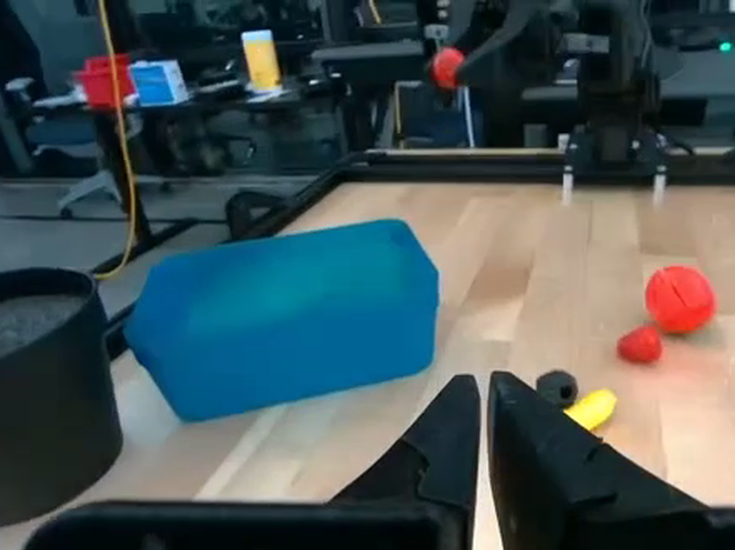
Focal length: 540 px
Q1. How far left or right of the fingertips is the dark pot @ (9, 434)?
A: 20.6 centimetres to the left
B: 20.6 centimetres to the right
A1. A

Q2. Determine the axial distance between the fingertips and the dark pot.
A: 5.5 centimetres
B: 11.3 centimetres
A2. B

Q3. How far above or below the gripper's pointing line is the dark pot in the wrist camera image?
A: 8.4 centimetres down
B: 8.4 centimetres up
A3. A

